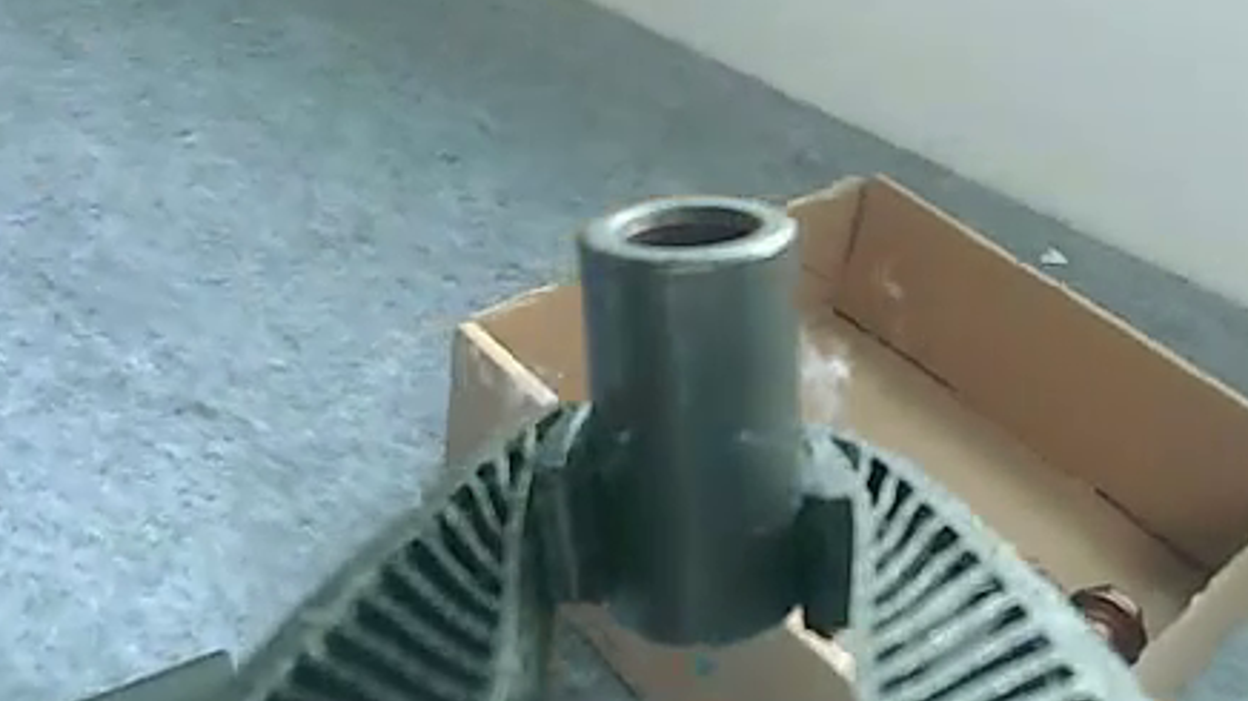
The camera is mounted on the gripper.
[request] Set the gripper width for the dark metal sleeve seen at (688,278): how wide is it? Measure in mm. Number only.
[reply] 18
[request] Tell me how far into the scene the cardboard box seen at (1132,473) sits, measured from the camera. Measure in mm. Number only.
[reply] 350
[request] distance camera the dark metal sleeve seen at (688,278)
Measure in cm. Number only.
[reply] 10
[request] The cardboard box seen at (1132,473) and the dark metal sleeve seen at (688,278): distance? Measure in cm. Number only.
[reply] 28
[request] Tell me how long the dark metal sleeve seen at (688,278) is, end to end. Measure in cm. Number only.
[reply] 4
